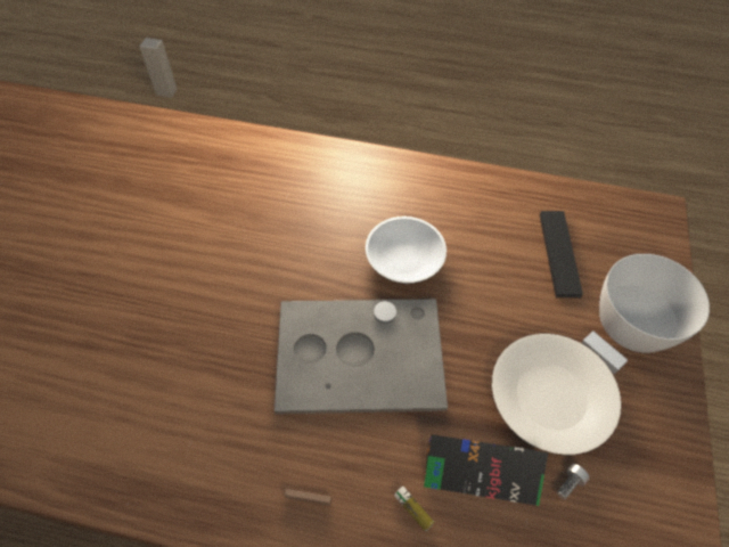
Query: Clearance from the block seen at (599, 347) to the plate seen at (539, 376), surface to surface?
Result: Approximately 1.0 centimetres
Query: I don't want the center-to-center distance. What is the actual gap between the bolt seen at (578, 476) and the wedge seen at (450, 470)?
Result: Approximately 1.7 centimetres
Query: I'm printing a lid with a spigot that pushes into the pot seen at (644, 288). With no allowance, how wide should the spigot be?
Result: Approximately 12.3 centimetres
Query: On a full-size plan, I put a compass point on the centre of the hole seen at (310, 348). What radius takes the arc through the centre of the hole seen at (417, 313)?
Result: Approximately 14.9 centimetres
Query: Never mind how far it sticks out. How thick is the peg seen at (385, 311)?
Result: Approximately 2.9 centimetres
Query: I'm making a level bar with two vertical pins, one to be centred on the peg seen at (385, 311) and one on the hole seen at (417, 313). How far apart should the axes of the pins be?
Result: Approximately 4.3 centimetres
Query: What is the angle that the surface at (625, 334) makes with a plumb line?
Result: Approximately 10°
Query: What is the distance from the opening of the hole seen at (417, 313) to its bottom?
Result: Approximately 0.5 centimetres
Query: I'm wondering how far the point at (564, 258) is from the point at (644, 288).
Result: Approximately 11.3 centimetres
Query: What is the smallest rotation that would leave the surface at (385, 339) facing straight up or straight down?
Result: Approximately 0°
